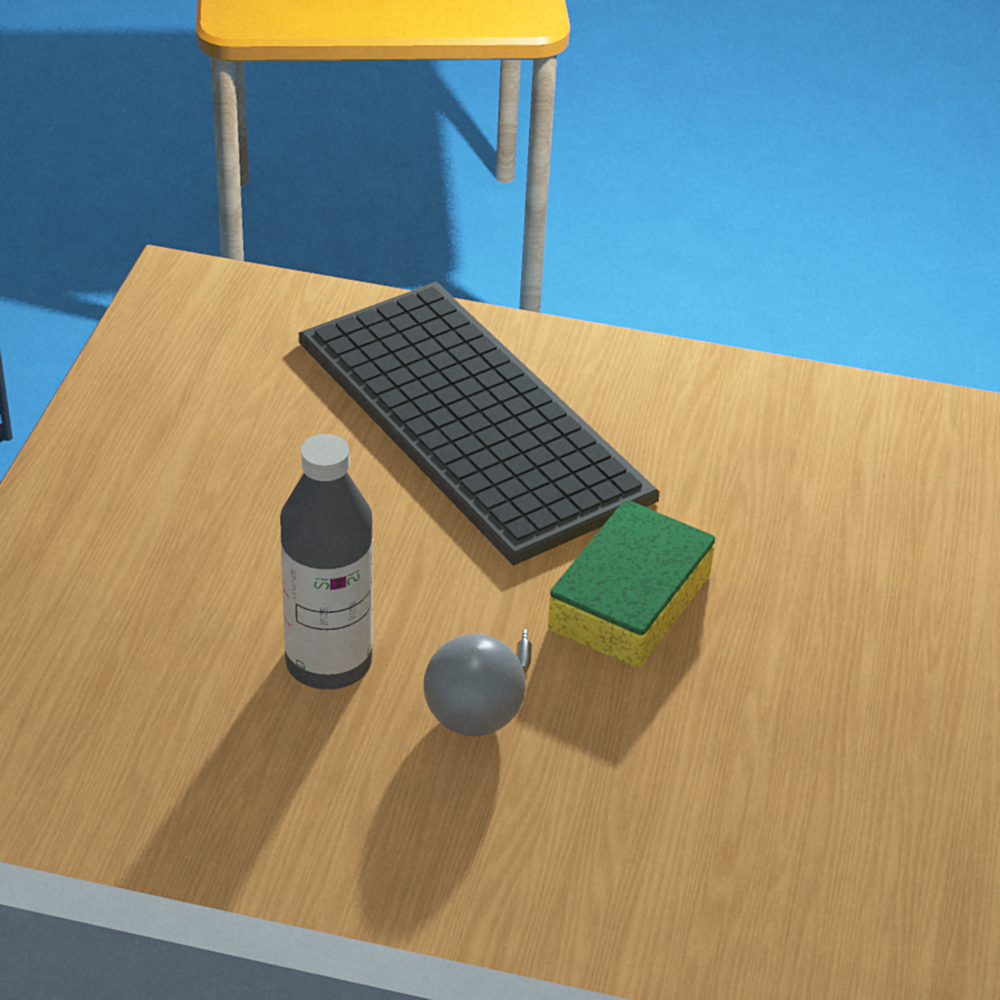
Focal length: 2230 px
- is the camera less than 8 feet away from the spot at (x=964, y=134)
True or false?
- false
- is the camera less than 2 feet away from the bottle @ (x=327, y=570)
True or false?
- false
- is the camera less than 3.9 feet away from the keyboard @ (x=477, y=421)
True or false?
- false
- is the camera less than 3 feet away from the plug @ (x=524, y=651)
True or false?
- false
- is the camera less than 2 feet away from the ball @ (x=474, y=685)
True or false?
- false
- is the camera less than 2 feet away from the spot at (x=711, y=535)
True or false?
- false
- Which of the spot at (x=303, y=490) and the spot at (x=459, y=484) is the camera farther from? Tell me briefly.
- The spot at (x=459, y=484) is farther.
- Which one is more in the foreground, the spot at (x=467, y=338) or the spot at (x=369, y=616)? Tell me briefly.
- The nearer one is the spot at (x=369, y=616).
